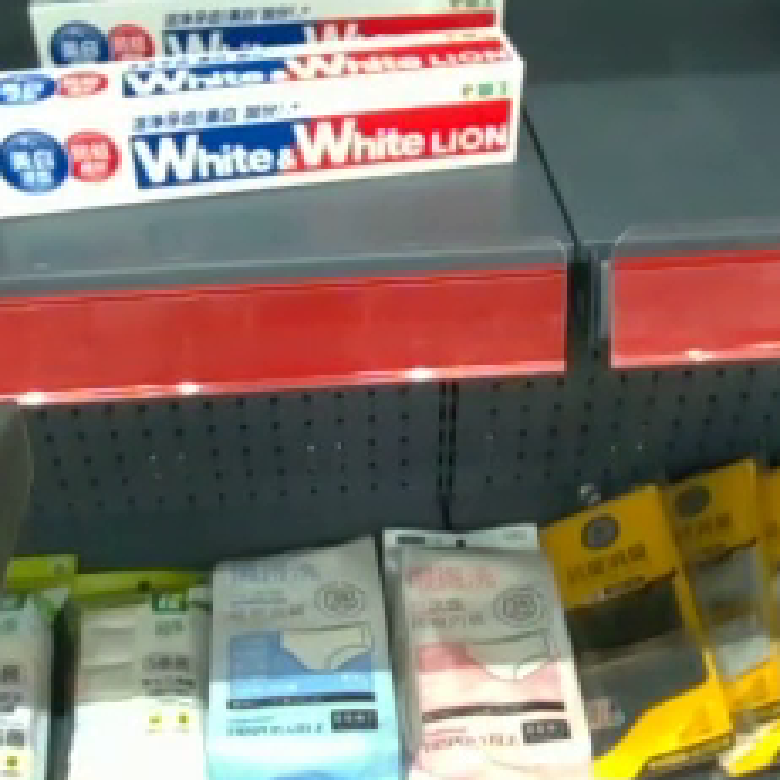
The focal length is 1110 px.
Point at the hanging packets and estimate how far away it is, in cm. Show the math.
Position in the image: (295, 677)
Endpoints: (210, 688), (388, 667)
Size in the image = √((388 - 210)² + (688 - 667)²) = 179 px
Real size ≈ 11.6 cm
Depth = focal length × real size / size in the image = 1110 × 11.6 / 179 = 71.9 cm
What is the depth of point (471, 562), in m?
0.803
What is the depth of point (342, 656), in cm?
73.4
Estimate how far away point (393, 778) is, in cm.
68.2
